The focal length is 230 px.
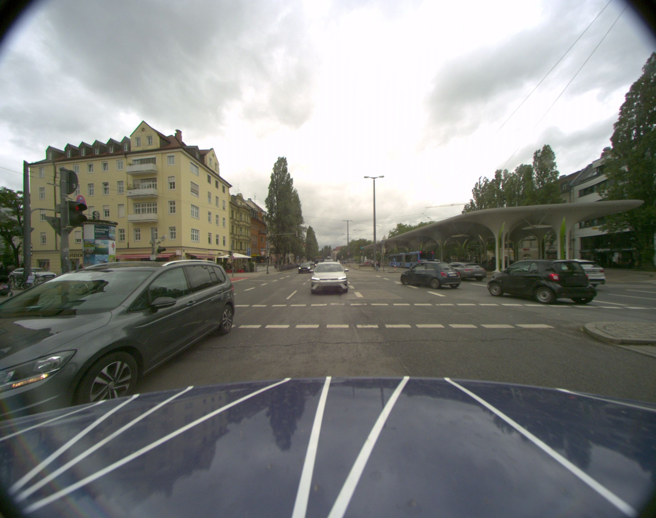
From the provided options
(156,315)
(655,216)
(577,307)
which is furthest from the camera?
(655,216)

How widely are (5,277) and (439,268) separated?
22.1 meters

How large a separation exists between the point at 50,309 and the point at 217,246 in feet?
117

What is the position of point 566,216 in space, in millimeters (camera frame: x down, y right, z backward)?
(-4527, 23630, -22937)

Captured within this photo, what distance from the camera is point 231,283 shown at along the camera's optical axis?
1885cm

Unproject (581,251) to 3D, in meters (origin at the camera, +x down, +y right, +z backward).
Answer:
(-2.07, 49.75, -45.39)

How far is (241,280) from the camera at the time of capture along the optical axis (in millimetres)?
21812

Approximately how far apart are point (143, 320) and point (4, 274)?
16.4 m

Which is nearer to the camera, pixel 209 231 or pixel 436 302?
pixel 436 302

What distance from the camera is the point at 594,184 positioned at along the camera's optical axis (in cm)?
4231

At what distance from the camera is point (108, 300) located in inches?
146

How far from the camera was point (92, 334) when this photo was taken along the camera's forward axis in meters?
2.42

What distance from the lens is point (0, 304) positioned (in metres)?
9.74

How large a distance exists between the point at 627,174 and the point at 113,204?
7095 centimetres

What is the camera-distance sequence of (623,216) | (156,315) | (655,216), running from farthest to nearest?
(623,216) > (655,216) > (156,315)

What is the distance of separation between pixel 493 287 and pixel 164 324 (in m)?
11.3

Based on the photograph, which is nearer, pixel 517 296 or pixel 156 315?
pixel 156 315

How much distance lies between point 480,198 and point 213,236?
262ft

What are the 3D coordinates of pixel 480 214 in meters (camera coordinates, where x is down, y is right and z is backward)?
(-4.84, 15.59, -23.80)

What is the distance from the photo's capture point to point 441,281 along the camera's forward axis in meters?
11.9

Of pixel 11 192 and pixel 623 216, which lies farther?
pixel 11 192

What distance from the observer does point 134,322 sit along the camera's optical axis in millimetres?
2821

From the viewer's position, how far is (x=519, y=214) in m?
23.7
